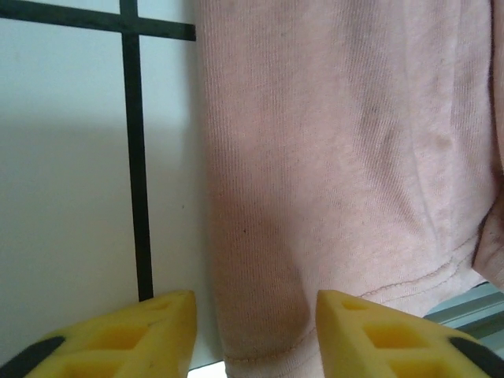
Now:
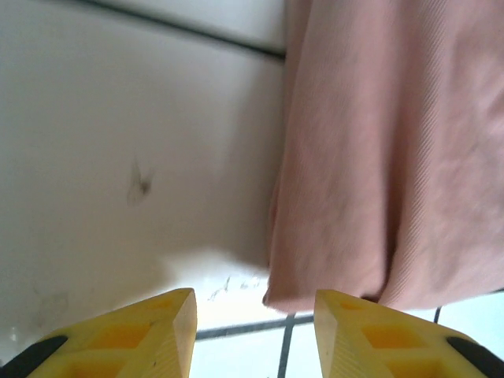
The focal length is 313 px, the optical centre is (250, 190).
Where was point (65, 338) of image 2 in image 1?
on the gripper
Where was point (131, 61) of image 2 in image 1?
out of view
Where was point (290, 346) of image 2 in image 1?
out of view
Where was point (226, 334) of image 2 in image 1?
out of view
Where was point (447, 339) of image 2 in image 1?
on the gripper
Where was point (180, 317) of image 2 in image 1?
on the gripper
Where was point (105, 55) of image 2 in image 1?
out of view
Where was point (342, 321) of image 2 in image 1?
on the gripper
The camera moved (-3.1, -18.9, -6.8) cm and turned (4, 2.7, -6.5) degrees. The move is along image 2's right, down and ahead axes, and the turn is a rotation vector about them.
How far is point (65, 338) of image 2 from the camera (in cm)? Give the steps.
In image 1: it moves with the camera, so can't triangulate
Depth ≈ 6.4 cm
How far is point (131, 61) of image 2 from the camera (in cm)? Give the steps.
In image 1: out of view, so can't triangulate
Depth ≈ 8.6 cm
